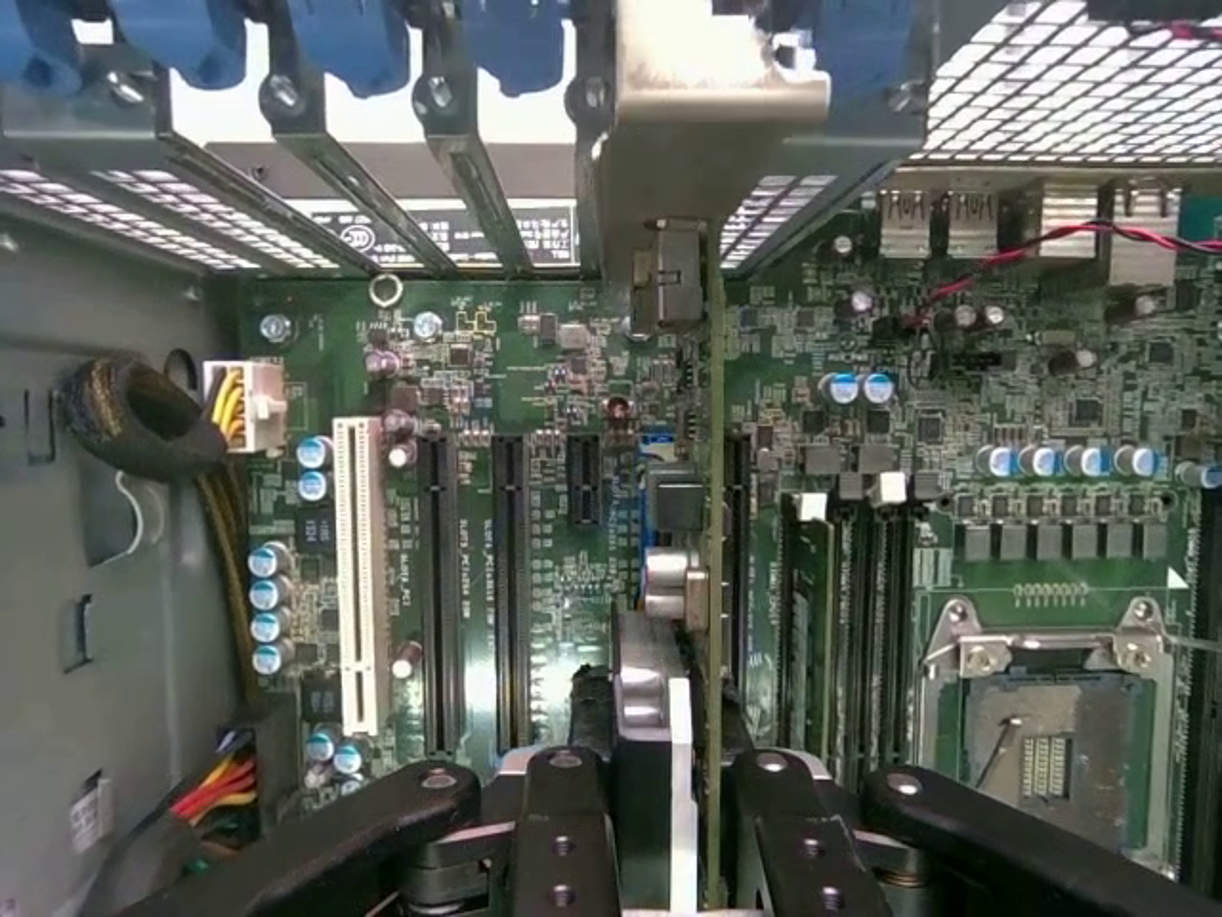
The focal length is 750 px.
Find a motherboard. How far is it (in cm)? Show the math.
Location: (965, 478)
Opposite edges: (250, 483), (1198, 555)
Size in pixels = sqrt((1198 - 250)^2 + (555 - 483)^2) = 951 px
Physical size: about 27.5 cm
Depth = focal length * physical size / size in pixels = 750 * 27.5 / 951 = 21.7 cm
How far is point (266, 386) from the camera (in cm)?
19.6
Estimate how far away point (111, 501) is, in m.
0.164
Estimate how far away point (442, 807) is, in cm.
9.3
